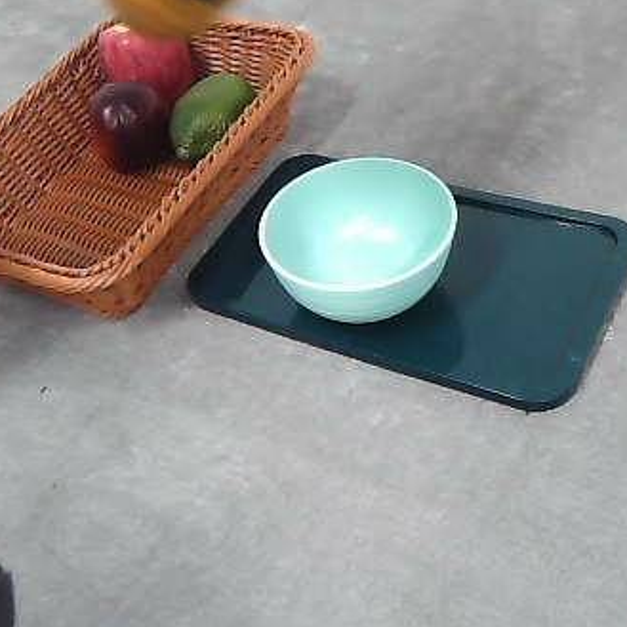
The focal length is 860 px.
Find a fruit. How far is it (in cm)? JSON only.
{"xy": [204, 111], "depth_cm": 61.6}
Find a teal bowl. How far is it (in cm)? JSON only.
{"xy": [357, 235], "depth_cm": 56.6}
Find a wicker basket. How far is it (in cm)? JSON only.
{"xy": [27, 204], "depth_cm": 65.4}
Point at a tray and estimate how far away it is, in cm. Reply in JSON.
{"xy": [509, 324], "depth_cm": 52.4}
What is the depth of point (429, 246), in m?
0.535
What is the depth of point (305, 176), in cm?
55.0
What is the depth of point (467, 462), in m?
0.471
